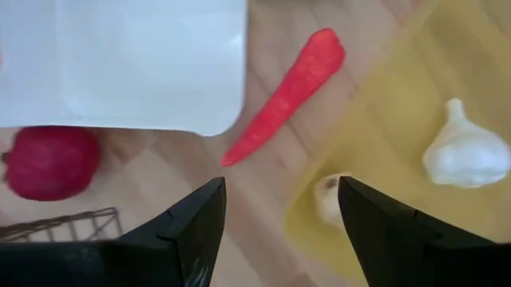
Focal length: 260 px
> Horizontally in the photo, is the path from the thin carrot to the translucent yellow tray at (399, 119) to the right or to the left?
Right.
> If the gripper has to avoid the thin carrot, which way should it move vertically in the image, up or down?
Down.
